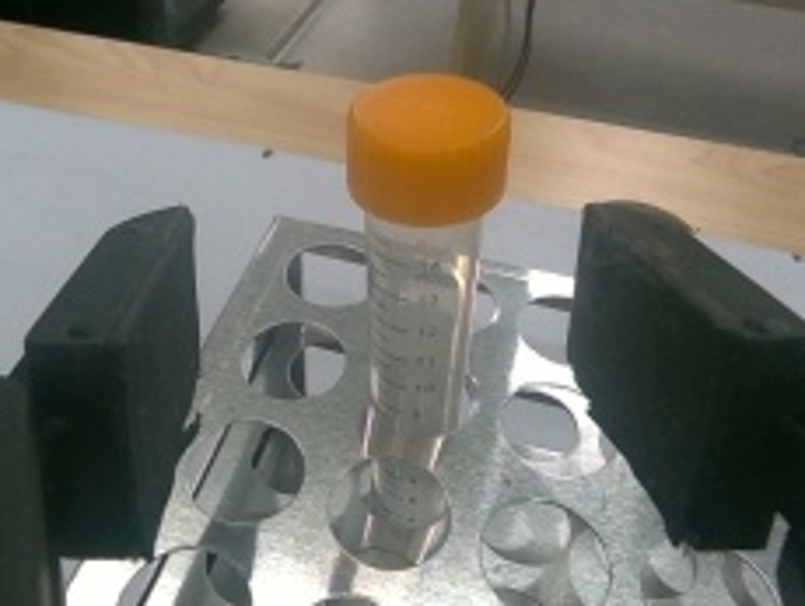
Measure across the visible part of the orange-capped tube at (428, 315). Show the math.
True size ≈ 6.1 cm
Endpoints: (428, 75), (428, 467)
Apparent size = 467 - 75 = 392 px
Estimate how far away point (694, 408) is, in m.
0.076
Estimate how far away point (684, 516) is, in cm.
7.7
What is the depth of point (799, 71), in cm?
179.5
